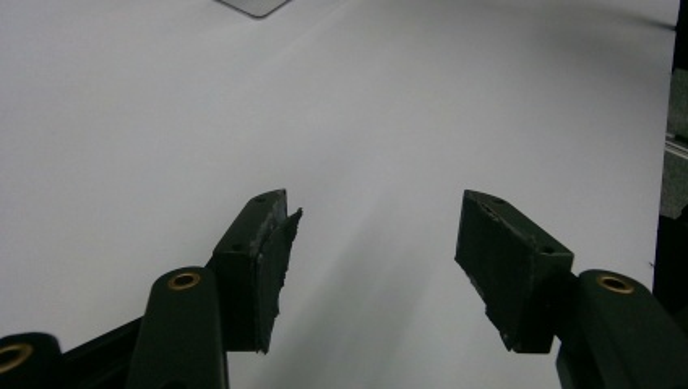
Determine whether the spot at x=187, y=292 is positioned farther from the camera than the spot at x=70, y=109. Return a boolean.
false

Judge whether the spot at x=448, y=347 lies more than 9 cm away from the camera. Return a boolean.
true

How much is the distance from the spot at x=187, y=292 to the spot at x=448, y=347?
about 13.7 cm

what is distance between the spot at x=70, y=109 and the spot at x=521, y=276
about 26.9 cm

